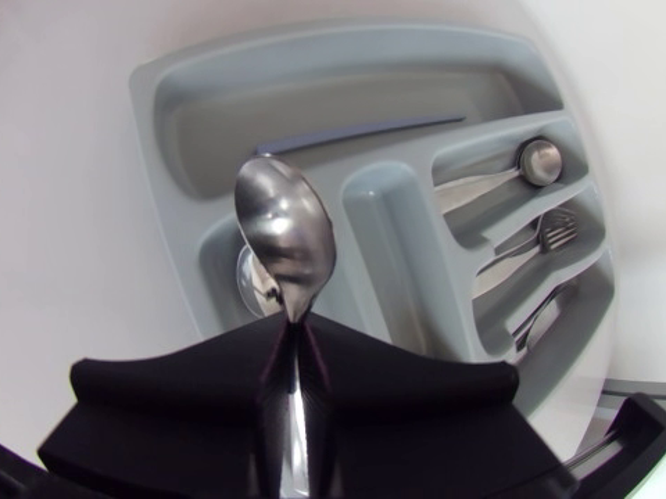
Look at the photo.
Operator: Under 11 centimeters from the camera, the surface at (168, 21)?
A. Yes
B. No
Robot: B
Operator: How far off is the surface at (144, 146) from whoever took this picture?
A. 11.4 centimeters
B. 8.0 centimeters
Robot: A
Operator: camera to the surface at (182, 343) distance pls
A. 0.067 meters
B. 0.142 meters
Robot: B
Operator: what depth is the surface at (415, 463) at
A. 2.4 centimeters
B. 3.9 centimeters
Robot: B
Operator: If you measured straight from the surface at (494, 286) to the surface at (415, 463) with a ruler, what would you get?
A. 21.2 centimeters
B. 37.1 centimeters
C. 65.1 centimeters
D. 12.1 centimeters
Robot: A
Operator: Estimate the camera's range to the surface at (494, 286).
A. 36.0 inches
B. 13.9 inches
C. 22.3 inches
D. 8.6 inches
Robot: D
